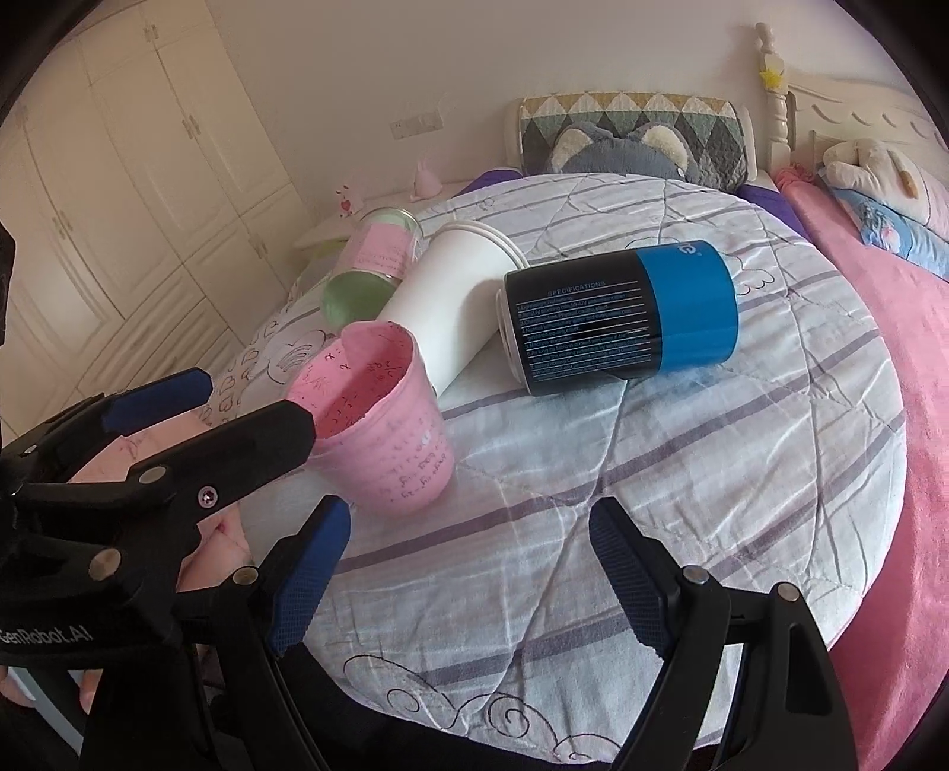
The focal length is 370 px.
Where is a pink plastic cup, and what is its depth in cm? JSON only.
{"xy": [384, 451], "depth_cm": 13.0}
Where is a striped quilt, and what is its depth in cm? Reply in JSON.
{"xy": [473, 617], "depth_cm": 12.6}
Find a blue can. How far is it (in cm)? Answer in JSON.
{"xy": [624, 314], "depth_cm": 14.1}
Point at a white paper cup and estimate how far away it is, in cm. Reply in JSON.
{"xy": [443, 300], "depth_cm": 18.2}
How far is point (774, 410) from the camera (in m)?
0.13
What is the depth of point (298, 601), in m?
0.07
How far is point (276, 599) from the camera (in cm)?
6.4
